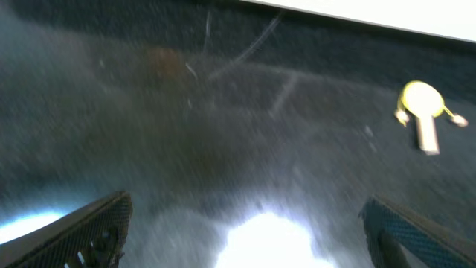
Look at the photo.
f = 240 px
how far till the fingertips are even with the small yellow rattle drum 28.5 cm
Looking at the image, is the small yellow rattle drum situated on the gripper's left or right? Right
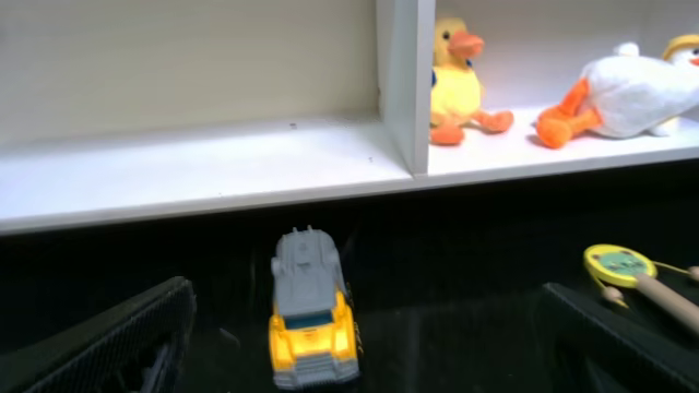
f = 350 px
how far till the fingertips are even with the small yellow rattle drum 19.0 cm
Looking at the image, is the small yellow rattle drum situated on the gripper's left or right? Right
